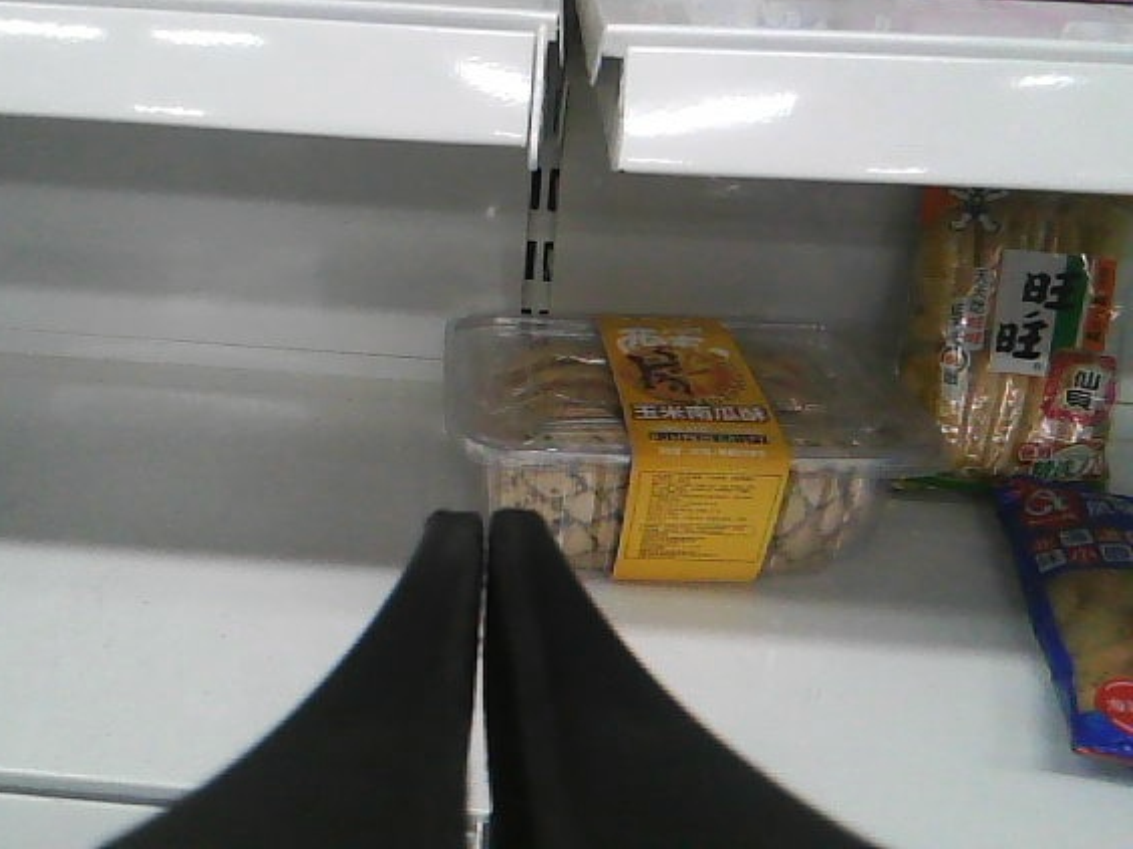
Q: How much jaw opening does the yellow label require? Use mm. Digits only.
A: 73
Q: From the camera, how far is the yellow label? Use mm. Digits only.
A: 455
